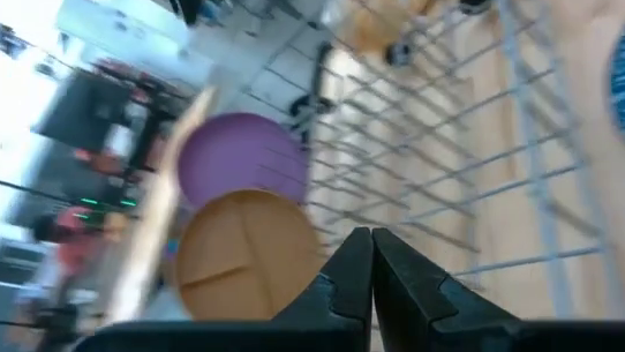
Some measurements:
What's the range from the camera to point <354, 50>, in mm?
622 millimeters
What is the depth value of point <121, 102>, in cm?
294.7 centimeters
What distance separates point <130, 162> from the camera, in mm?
2882 millimeters
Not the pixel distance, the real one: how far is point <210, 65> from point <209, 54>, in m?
0.128 meters
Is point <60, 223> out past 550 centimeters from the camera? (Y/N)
N
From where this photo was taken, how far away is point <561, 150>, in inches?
12.9 inches
